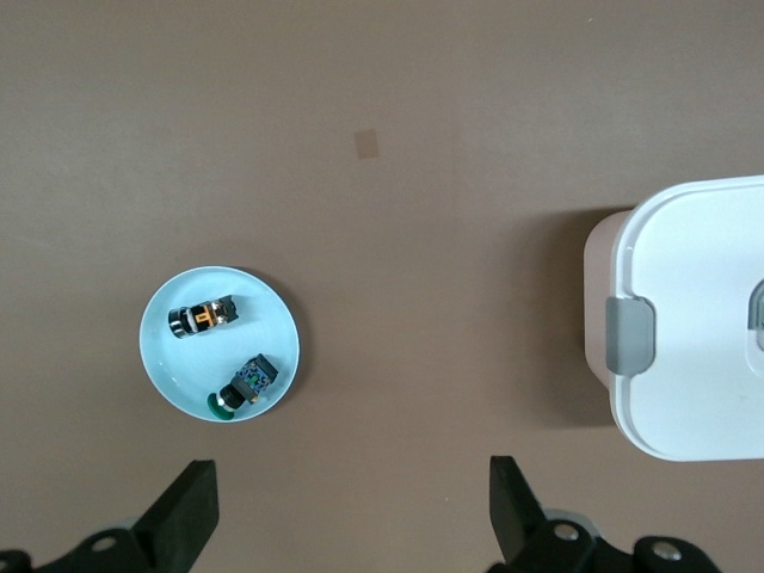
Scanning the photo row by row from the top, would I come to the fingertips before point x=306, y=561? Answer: Yes.
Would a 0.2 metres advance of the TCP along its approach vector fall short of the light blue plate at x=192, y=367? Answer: Yes.
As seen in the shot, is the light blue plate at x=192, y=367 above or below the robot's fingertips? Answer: Above.
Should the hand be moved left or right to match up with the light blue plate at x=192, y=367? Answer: Left.
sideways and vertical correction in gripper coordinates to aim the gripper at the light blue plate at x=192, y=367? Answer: Left 0.219 metres / down 0.060 metres.
